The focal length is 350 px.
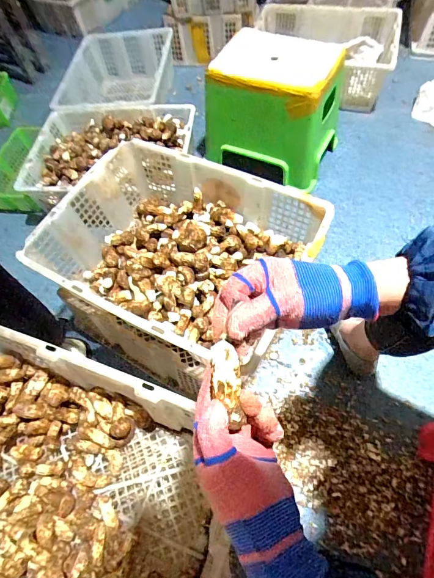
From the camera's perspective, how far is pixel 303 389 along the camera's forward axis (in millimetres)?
787

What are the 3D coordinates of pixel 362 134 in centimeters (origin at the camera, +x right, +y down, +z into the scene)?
(50.1, -53.3, 119.8)

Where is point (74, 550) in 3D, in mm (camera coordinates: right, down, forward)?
(-205, 377, 499)

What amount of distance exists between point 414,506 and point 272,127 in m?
0.982

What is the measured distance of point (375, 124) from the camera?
1.217 meters

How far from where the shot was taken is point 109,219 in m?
0.811

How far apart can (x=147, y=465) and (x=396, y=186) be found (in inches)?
39.56

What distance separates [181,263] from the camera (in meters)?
0.678

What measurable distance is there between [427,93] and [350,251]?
2.234ft

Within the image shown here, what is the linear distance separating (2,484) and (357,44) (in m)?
1.727

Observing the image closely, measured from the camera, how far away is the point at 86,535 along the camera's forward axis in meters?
0.508

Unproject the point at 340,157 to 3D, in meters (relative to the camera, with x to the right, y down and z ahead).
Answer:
(0.401, -0.425, 1.124)

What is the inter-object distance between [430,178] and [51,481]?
3.935ft

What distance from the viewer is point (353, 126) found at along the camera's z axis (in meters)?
1.226

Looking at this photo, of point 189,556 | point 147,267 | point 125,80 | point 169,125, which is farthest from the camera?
point 125,80

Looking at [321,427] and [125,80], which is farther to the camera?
[125,80]

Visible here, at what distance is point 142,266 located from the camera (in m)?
0.700

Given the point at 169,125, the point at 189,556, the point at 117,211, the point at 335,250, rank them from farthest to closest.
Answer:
the point at 169,125 → the point at 335,250 → the point at 117,211 → the point at 189,556

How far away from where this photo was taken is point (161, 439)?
58.6 cm

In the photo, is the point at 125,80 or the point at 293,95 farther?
the point at 125,80

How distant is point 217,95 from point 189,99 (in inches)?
24.63

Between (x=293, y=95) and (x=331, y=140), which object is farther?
(x=331, y=140)

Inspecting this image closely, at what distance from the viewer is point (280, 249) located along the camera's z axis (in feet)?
2.370
